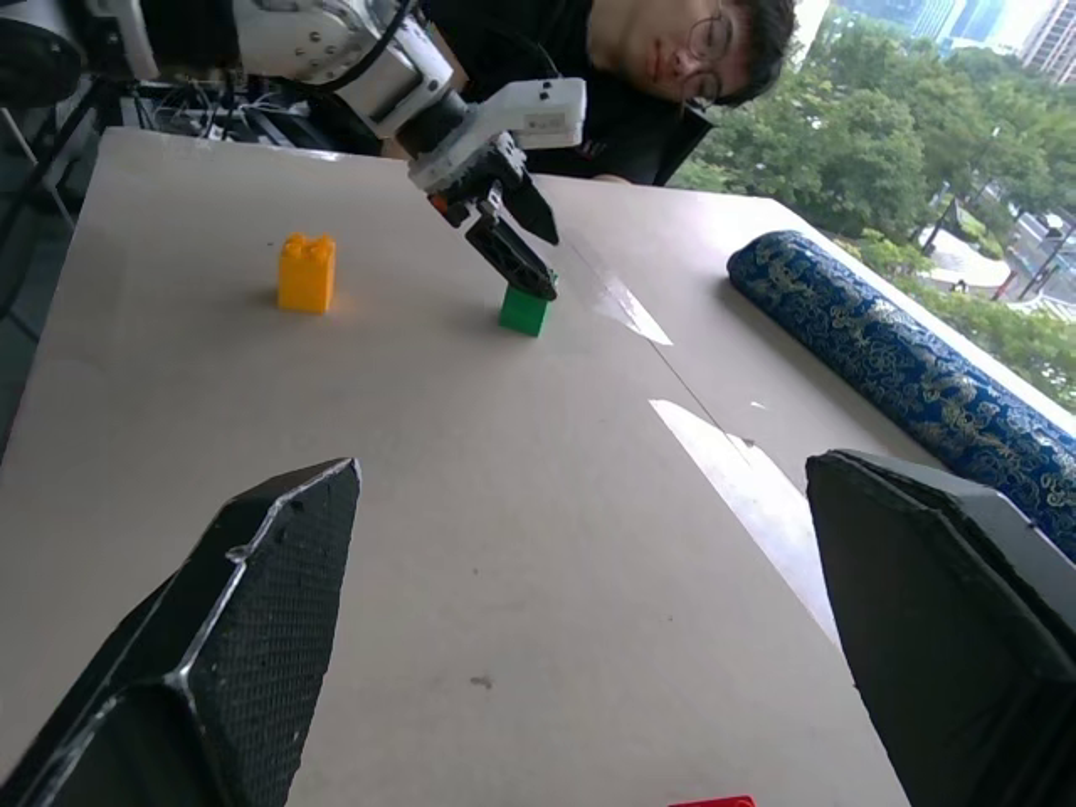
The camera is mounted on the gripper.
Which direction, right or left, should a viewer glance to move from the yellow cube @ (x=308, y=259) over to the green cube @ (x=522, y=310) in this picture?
right
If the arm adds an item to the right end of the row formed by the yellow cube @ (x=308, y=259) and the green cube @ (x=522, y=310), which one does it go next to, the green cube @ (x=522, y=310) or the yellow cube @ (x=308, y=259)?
the green cube
